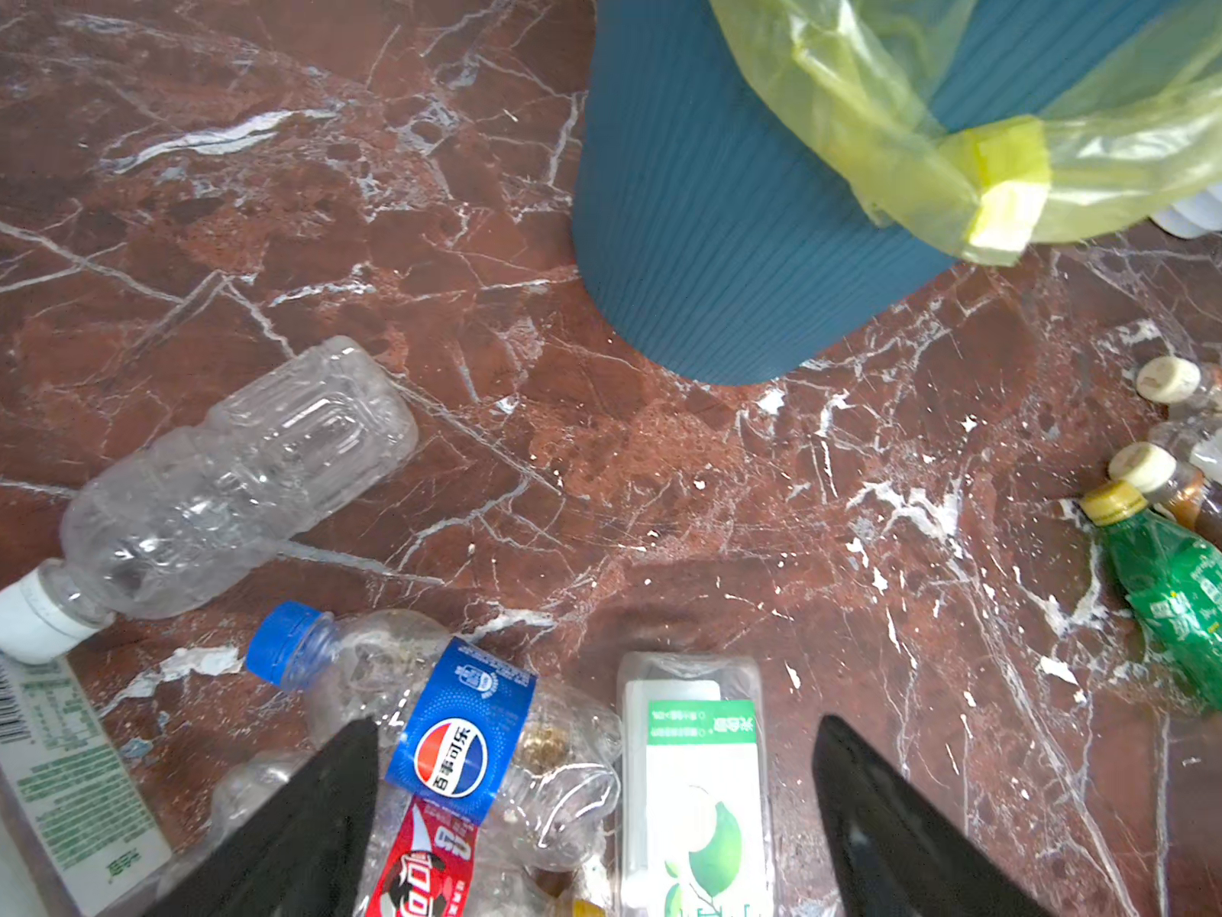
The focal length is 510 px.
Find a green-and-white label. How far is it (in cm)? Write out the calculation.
Position in the image: (706, 845)
Endpoints: (647, 808), (761, 808)
Span in pixels = 761 - 647 = 114 px
Actual span ≈ 5.1 cm
Depth = focal length * actual span / span in pixels = 510 * 5.1 / 114 = 22.8 cm
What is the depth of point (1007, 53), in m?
0.13
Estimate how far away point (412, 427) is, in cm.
23.9
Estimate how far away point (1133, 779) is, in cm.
31.8
